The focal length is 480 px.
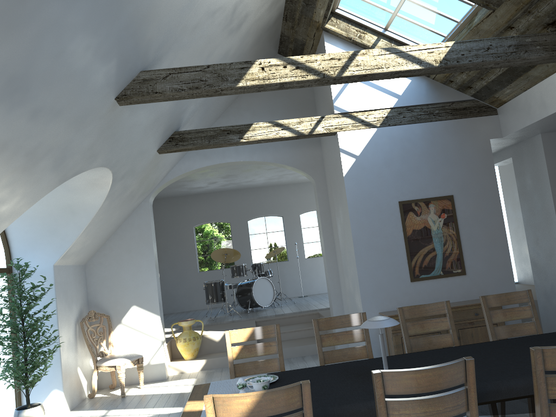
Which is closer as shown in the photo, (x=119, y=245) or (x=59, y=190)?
(x=59, y=190)

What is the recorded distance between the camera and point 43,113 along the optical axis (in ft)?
11.3

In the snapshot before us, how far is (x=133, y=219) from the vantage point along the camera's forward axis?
23.9 ft

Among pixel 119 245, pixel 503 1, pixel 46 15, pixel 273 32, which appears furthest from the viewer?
pixel 119 245

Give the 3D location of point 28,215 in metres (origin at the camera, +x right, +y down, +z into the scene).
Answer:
(-3.02, 0.09, 5.83)

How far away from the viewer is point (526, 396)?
2.57 meters

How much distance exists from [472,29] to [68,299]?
588cm

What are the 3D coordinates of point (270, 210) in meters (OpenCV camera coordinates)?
(-0.21, 0.05, 12.62)

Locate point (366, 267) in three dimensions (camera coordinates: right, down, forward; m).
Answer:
(1.13, 0.76, 6.14)

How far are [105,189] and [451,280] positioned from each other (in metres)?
4.45

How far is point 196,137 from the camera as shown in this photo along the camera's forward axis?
20.4ft

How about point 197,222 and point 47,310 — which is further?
point 197,222

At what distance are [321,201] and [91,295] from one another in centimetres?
373

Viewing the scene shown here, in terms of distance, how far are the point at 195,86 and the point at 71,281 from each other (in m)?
3.71

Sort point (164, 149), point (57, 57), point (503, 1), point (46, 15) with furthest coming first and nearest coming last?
point (164, 149) > point (503, 1) > point (57, 57) > point (46, 15)

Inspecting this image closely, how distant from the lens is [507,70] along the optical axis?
18.3ft

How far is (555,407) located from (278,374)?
1758 mm

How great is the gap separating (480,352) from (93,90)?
3461 millimetres

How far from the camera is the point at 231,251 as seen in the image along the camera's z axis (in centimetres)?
985

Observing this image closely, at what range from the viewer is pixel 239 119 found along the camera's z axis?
7.55m

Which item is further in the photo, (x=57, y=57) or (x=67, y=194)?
(x=67, y=194)

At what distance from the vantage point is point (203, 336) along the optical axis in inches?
309

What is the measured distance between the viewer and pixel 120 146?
5.08 meters
